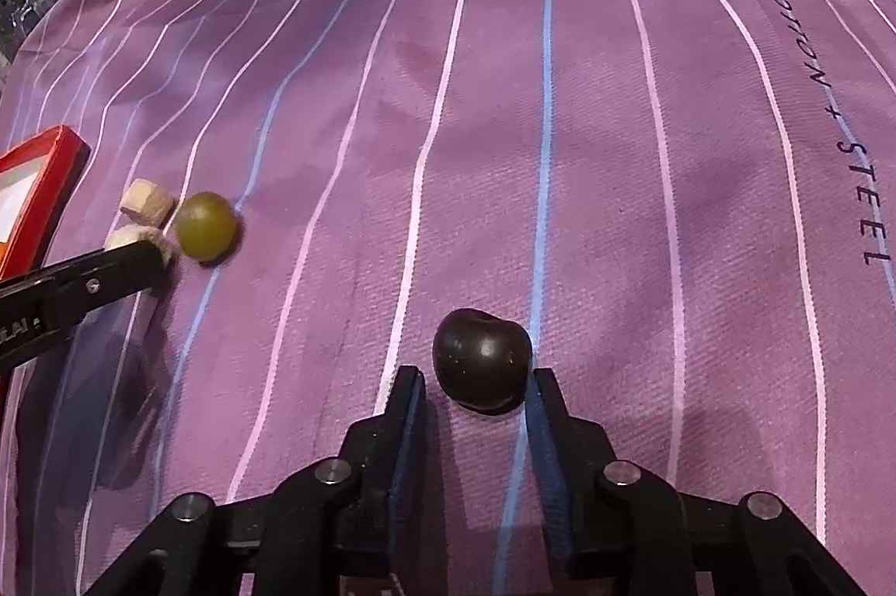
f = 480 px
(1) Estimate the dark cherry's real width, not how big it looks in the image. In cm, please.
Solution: 2.5 centimetres
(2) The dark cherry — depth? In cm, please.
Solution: 11.3 centimetres
